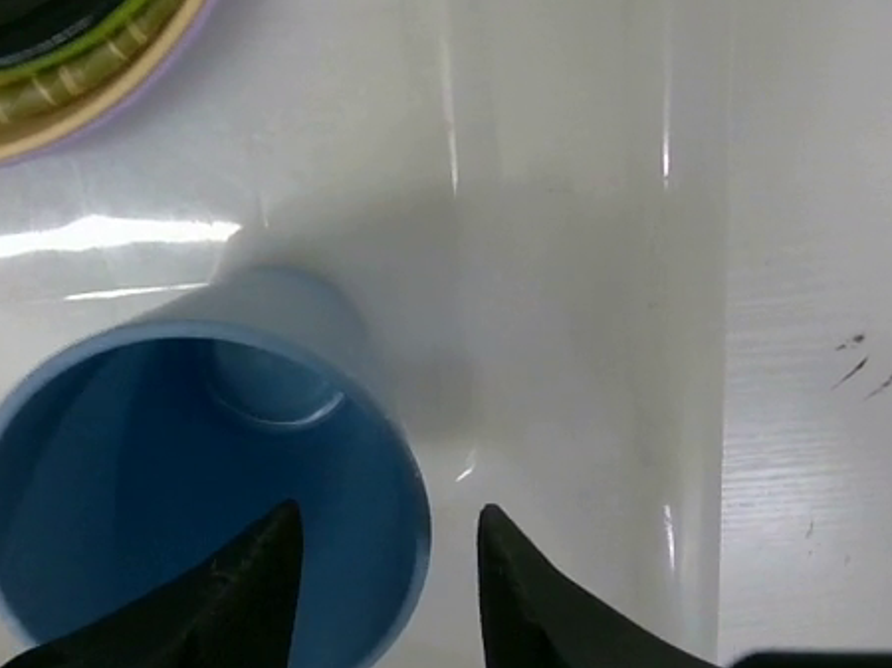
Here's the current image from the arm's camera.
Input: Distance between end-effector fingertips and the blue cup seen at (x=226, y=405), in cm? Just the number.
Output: 14.0
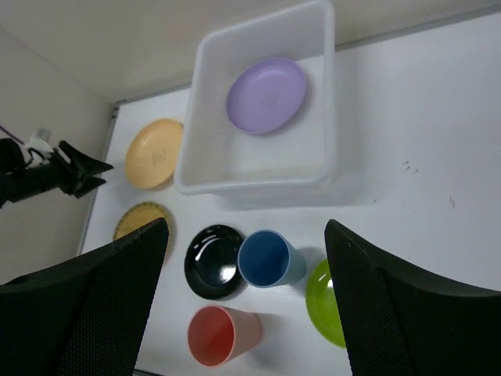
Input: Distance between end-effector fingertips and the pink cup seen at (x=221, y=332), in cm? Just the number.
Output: 44.4
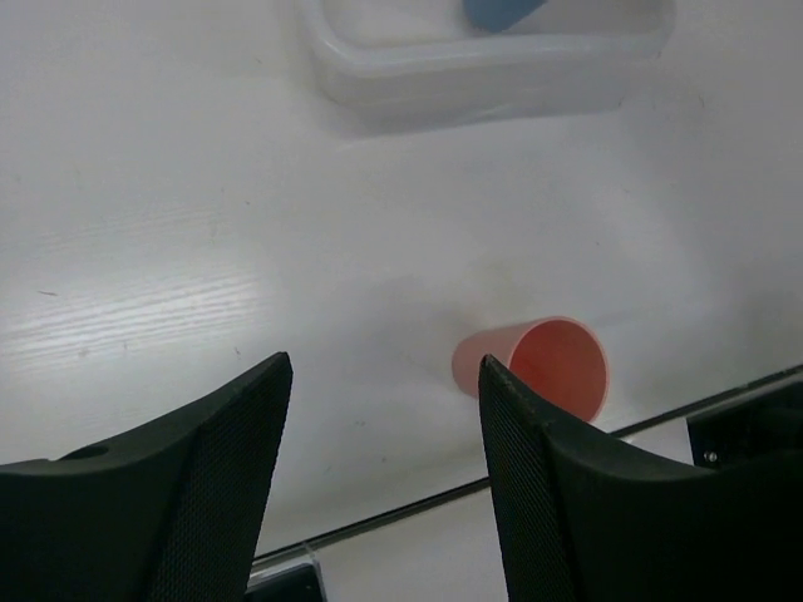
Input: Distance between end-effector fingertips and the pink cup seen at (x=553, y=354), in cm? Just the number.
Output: 28.7
